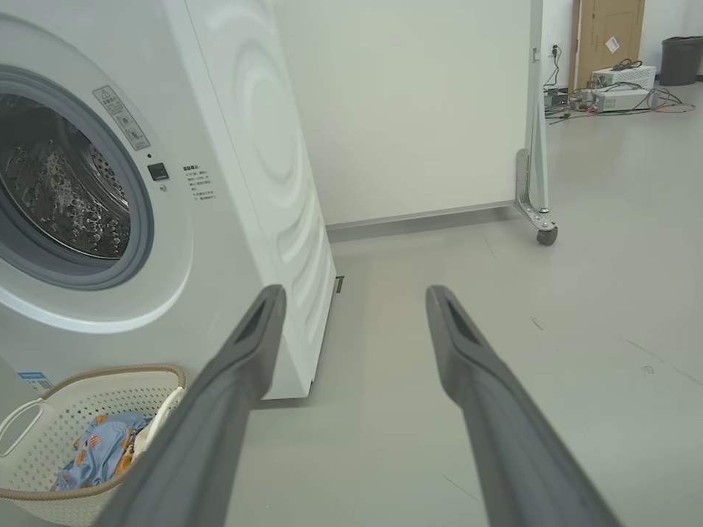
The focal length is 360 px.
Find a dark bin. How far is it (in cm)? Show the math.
Position in the image: (682, 55)
Edges: (662, 59), (700, 62)
Size in the image = √((700 − 662)² + (62 − 59)²) = 38 px
Real size ≈ 21.8 cm
Distance = focal length × real size / size in the image = 360 × 21.8 / 38 = 206.5 cm
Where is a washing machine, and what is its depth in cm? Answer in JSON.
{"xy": [96, 187], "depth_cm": 58.9}
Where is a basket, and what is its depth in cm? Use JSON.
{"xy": [138, 389], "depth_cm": 64.0}
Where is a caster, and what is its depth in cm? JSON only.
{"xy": [545, 235], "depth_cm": 93.9}
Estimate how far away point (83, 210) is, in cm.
59.0
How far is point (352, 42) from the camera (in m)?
0.88
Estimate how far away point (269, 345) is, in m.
0.09
